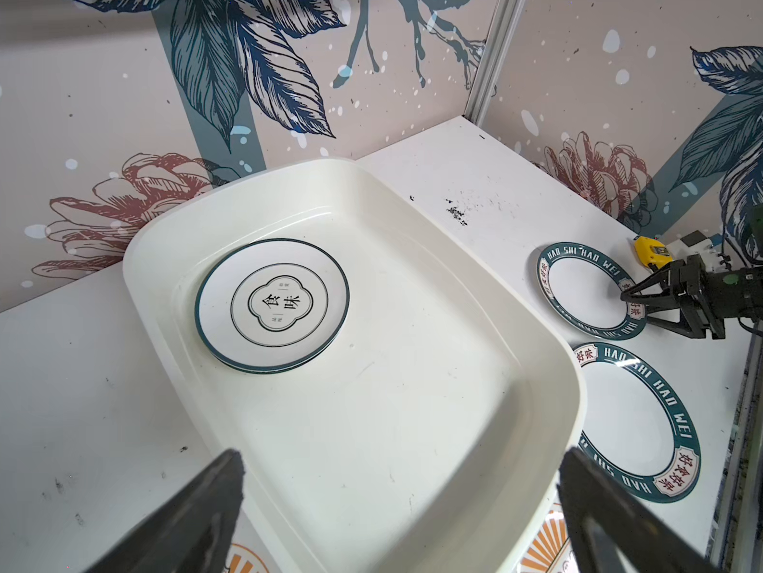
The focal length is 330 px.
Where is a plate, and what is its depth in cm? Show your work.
Pixel: (272, 296)
Edge pixels: (195, 306), (348, 306)
Size in pixels = 348 - 195 = 153 px
Real size ~ 17.6 cm
Distance = focal length * real size / size in pixels = 330 * 17.6 / 153 = 38.0 cm
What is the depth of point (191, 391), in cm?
26.9
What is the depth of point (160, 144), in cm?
40.4
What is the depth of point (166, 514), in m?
0.069
